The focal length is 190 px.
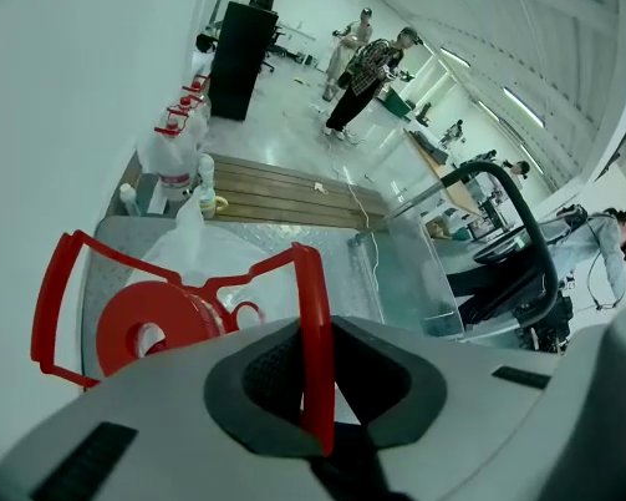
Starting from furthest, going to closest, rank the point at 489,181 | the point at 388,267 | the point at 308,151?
the point at 489,181
the point at 308,151
the point at 388,267

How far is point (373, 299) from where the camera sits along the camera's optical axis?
813 mm

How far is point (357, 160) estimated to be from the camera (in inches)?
89.25

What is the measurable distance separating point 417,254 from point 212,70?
6.545 feet

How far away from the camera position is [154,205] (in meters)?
0.76

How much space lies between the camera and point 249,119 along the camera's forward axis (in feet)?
5.39

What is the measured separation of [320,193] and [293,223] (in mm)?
448

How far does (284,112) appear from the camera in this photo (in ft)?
6.54

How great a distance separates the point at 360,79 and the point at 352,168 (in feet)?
3.55

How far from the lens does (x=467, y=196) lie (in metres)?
1.70

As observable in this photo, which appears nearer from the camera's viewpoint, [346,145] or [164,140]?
[164,140]

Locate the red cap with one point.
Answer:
(151, 330)

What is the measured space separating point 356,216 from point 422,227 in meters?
0.97

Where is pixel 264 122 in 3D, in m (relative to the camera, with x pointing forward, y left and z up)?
(1.727, 0.541, 1.377)

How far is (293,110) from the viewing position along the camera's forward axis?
2121 mm

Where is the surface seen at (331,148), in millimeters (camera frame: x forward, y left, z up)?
(2091, -229, 1248)

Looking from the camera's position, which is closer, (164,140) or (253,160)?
(164,140)

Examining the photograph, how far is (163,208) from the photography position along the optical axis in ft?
3.00
